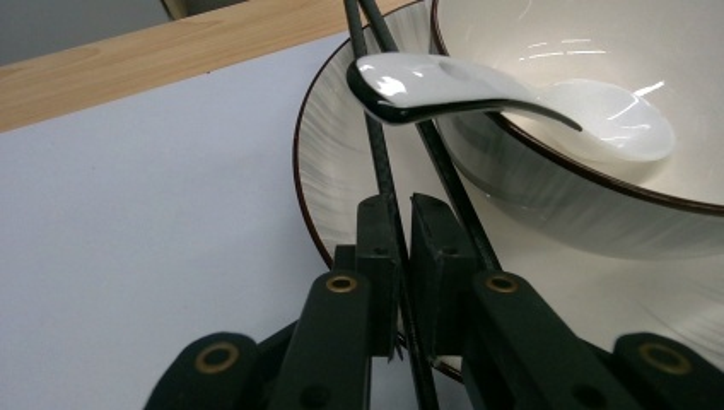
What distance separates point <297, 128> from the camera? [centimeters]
13.4cm
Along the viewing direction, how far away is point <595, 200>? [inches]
3.0in
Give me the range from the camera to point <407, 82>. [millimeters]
66mm
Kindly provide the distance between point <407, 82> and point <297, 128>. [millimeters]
76mm
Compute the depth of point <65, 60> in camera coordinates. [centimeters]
24.9cm
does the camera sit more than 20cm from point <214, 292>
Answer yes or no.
No
